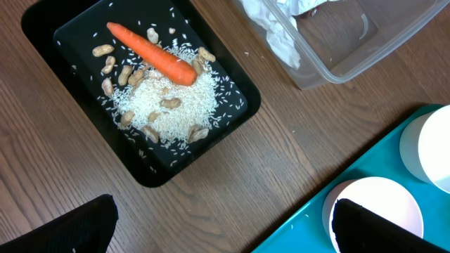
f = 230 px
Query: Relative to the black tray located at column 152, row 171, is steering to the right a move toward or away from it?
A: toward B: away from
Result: B
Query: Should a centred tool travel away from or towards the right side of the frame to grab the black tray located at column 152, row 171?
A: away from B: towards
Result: A
